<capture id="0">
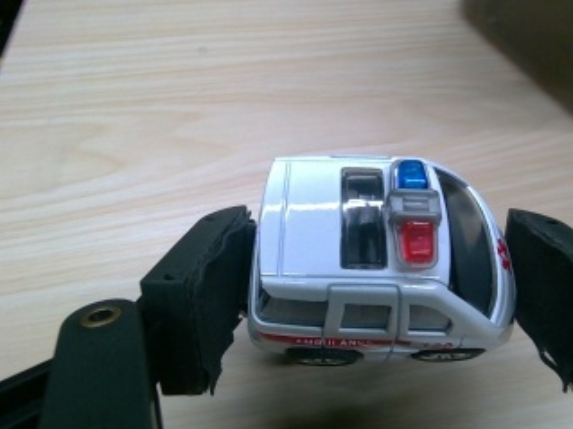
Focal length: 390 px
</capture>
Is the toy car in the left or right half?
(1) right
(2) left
1
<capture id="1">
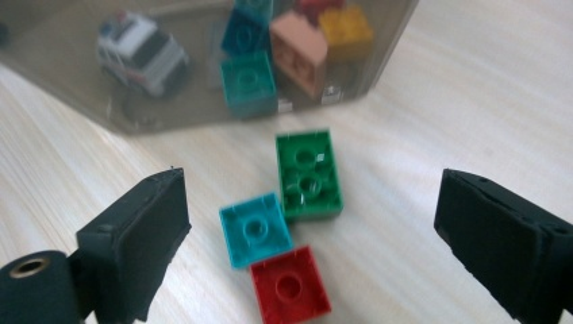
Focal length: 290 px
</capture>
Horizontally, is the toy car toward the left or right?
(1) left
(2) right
1
